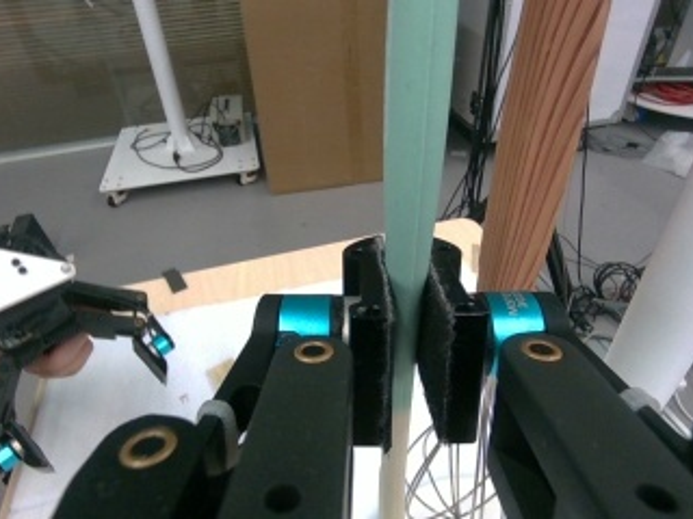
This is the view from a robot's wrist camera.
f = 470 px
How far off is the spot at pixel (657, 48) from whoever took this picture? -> Approx. 2405 mm.
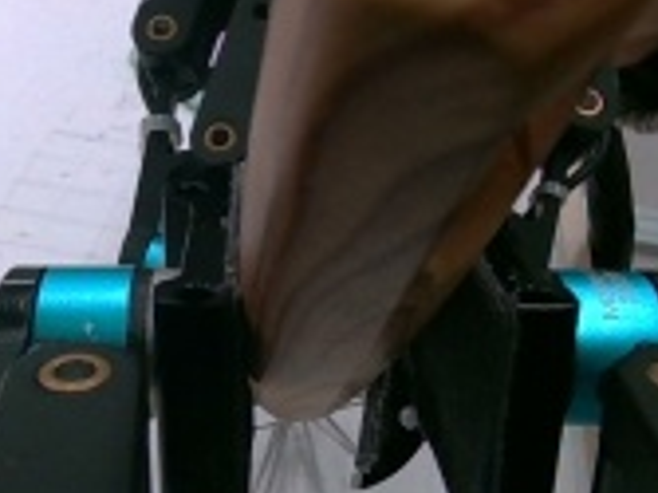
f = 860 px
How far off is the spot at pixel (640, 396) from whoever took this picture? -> Approx. 72 mm.
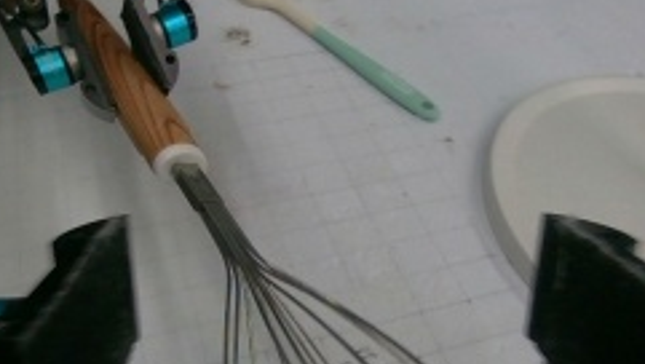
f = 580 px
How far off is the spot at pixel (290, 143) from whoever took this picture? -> Approx. 324 mm.
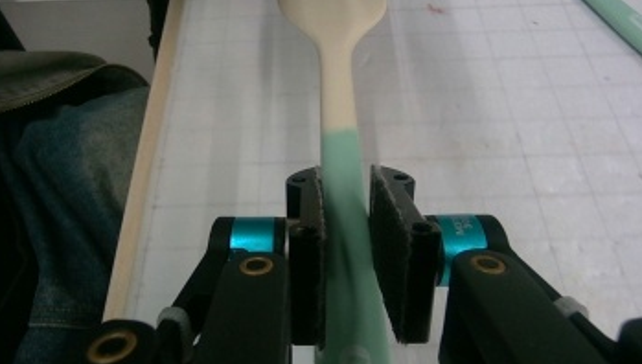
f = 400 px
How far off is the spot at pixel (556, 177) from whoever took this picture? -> Approx. 178 mm.
